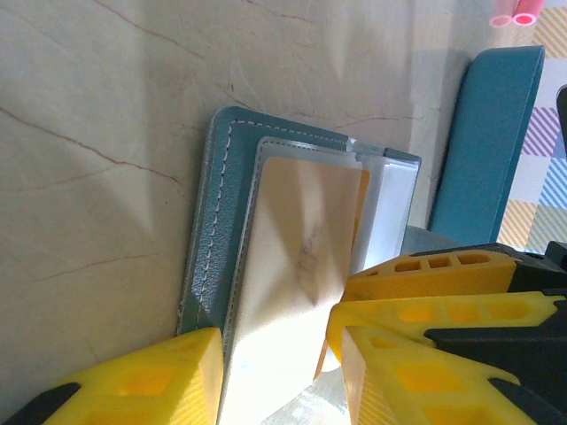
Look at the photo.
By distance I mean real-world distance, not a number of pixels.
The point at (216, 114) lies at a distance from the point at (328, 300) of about 8.0 cm.
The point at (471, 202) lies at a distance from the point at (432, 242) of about 7.6 cm.
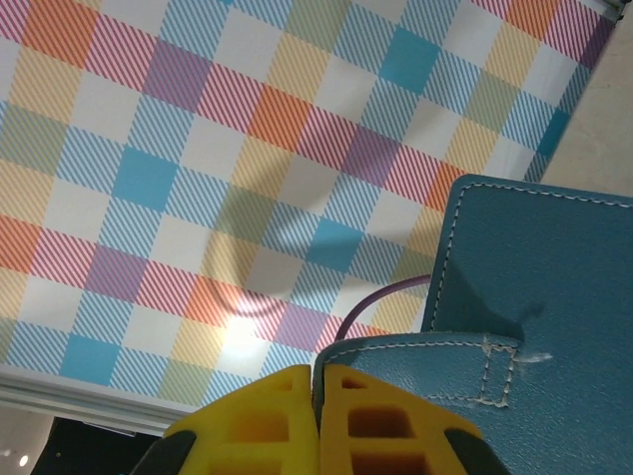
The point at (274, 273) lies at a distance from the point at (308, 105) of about 30.4 cm.
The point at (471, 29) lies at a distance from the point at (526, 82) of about 14.6 cm.
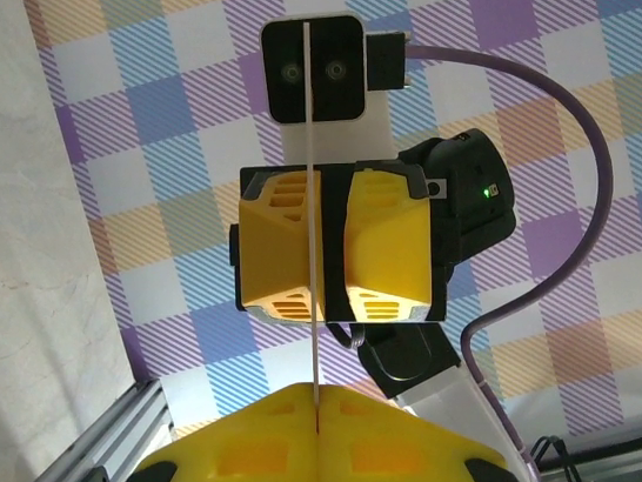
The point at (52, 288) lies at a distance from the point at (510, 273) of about 62.7 cm.
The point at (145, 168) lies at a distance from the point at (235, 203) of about 14.7 cm.
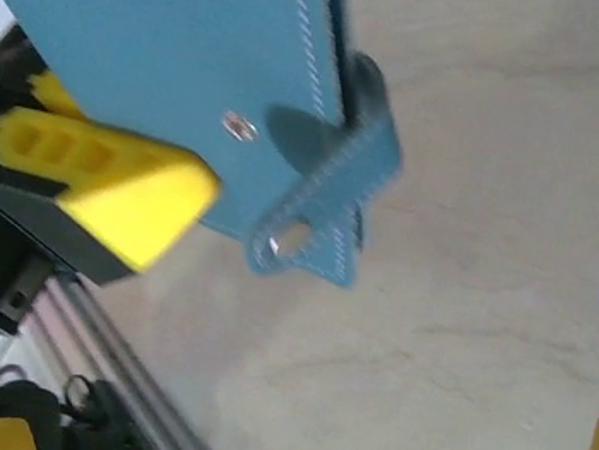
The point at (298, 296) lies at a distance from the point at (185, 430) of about 14.6 cm.
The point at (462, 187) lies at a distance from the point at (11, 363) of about 57.6 cm.
